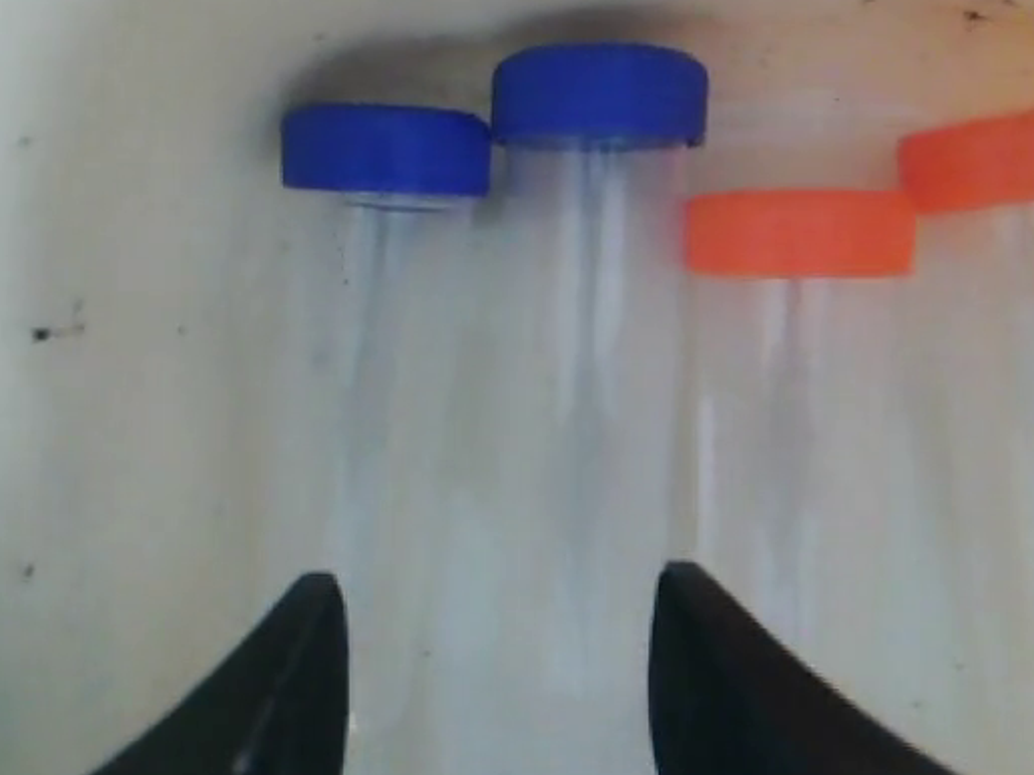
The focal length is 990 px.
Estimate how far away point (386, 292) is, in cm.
17.6
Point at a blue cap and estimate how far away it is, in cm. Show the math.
Position in the image: (384, 149)
Endpoints: (383, 194), (387, 106)
Apparent size = √((387 - 383)² + (194 - 106)²) = 88 px
True size ≈ 1.3 cm
Depth = focal length · true size / apparent size = 990 · 1.3 / 88 = 14.6 cm
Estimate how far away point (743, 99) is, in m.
0.171
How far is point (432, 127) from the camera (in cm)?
14.8
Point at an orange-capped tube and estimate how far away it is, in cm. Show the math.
Position in the image: (776, 233)
Endpoints: (685, 233), (914, 233)
Apparent size = 914 - 685 = 229 px
True size ≈ 3.8 cm
Depth = focal length · true size / apparent size = 990 · 3.8 / 229 = 16.4 cm
